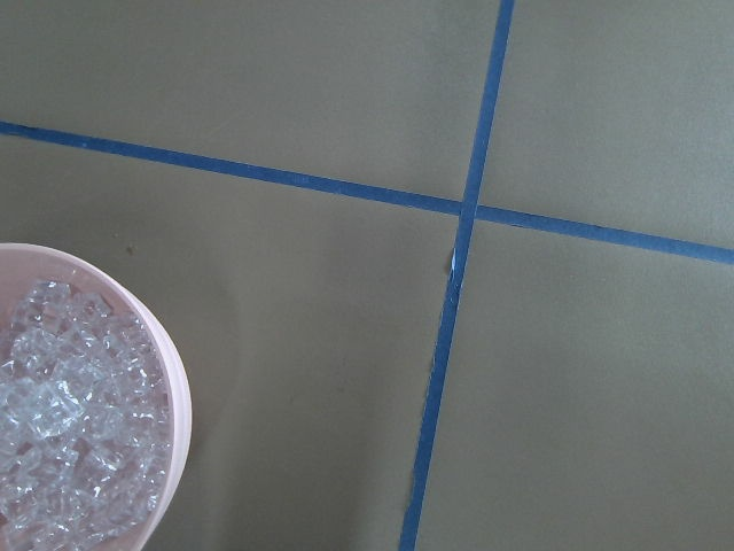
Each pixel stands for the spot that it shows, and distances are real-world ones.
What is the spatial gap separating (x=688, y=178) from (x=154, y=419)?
0.390 metres

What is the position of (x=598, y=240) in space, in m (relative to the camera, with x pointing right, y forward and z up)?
(0.158, 0.365, 0.023)

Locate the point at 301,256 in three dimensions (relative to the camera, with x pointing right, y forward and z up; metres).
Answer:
(-0.048, 0.376, 0.012)

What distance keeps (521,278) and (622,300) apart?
6.8 centimetres

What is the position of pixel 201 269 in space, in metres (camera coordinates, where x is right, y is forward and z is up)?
(-0.119, 0.379, 0.003)

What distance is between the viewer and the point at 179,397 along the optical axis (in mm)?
287

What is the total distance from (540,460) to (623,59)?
0.289 metres

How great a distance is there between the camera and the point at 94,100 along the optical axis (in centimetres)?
40.3

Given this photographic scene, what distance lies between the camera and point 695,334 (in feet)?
1.156

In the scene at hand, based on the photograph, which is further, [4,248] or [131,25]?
[131,25]

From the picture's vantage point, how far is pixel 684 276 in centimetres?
35.8

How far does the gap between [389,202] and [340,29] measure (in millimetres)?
140

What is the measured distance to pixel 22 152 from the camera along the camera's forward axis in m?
0.401

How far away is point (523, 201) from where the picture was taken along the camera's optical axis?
372 millimetres

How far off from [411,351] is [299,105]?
0.198 m

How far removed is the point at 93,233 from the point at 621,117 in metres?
0.390

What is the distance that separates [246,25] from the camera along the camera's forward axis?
405mm

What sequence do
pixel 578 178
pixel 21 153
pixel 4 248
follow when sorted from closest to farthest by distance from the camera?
pixel 4 248 < pixel 578 178 < pixel 21 153

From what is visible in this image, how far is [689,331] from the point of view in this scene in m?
0.353

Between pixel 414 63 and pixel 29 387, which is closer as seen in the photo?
pixel 29 387

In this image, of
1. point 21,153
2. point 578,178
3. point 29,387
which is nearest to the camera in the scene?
point 29,387

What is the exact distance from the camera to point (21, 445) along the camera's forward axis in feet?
1.054
